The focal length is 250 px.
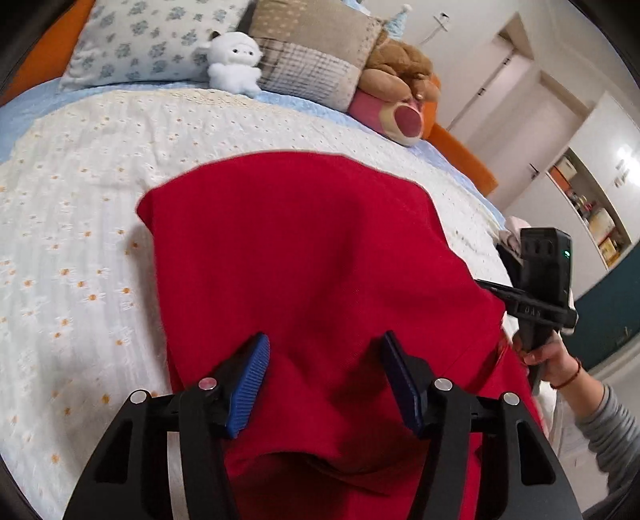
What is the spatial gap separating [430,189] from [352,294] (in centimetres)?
46.5

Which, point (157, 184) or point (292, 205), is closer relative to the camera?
point (292, 205)

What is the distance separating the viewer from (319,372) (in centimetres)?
11.2

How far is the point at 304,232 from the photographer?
13.2 cm

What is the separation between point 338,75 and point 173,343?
2.283 ft

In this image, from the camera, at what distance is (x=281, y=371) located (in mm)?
109

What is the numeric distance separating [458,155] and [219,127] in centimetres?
115.5

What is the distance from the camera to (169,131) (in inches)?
8.79

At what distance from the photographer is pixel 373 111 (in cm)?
64.4

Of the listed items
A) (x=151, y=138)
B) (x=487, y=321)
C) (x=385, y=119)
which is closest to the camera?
(x=487, y=321)

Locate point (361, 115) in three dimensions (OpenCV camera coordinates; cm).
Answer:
(12.8, -51.4, 66.3)

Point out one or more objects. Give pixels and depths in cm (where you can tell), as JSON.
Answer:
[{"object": "flowered pillow", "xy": [144, 43]}, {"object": "white plush toy", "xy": [235, 61]}, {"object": "patchwork cushion", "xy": [312, 52]}, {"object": "large red garment", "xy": [300, 239], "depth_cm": 13.1}]

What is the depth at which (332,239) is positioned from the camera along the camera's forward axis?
132mm

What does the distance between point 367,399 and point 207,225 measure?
0.120 metres

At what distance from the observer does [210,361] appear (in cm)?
9.5

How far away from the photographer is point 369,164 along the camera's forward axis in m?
0.415

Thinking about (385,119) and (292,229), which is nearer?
(292,229)

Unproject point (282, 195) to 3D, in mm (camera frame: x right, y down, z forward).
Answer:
(-22, -45, 134)
